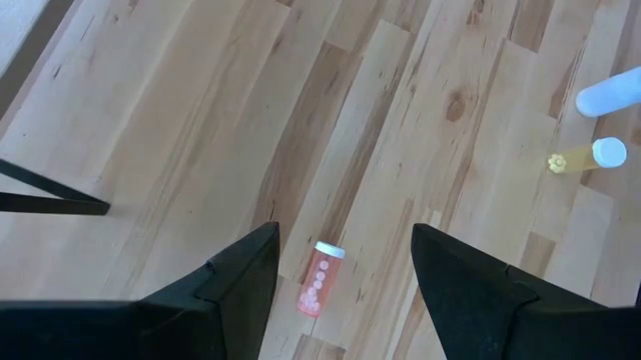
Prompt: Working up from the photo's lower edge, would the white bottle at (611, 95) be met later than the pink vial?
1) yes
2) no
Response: 1) yes

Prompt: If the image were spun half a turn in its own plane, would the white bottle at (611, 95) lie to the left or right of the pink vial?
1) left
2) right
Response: 1) left

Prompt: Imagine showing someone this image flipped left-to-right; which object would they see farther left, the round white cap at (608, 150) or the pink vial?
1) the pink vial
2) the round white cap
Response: 2) the round white cap

